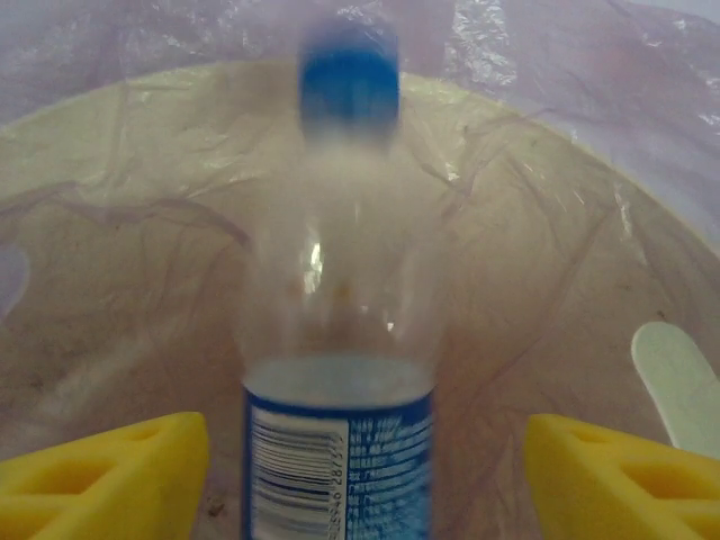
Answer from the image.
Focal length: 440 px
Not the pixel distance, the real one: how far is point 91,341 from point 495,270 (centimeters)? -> Looks like 19.2cm.
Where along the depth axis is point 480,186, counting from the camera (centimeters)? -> Roughly 19.9cm.
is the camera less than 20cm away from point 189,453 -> Yes.
